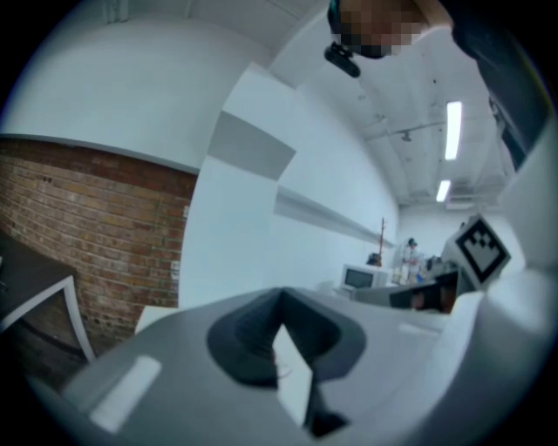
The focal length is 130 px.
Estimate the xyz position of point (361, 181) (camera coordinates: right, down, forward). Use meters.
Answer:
(1.162, -0.579, 1.650)

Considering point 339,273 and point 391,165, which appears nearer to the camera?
point 339,273

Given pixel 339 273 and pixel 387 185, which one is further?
pixel 387 185

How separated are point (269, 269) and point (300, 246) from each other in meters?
0.335

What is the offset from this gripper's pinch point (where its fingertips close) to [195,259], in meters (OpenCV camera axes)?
(-0.366, 0.105, 0.386)

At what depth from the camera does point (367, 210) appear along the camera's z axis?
173.6cm

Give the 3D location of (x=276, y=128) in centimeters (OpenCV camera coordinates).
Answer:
(-1.3, -45.5, 55.7)

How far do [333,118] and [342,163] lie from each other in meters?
0.658

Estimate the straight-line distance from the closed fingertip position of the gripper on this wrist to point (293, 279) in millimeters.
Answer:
1039

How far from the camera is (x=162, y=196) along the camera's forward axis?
1.809 ft

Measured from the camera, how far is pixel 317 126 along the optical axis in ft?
3.613

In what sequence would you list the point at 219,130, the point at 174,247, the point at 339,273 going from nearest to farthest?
the point at 219,130, the point at 174,247, the point at 339,273

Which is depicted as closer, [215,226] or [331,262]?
[215,226]

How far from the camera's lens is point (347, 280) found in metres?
1.109

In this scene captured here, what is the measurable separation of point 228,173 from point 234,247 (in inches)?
13.92

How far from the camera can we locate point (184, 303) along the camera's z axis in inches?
17.69

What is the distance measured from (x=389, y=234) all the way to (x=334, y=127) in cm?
308.8

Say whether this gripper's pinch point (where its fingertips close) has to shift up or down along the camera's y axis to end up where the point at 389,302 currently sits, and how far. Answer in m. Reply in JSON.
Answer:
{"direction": "down", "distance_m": 0.030}

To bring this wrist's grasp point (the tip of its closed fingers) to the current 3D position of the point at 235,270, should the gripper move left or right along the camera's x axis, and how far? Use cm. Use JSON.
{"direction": "left", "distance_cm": 21.8}

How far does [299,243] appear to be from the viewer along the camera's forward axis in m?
1.093

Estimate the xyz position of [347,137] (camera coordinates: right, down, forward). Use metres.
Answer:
(0.938, -1.180, 1.514)

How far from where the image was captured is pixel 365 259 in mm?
2053

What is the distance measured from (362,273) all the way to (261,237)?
966 millimetres

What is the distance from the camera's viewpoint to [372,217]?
1.894m

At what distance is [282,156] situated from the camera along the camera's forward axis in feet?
2.074

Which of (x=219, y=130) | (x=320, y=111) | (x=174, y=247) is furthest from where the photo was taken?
(x=320, y=111)

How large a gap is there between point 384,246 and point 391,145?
239.2 centimetres
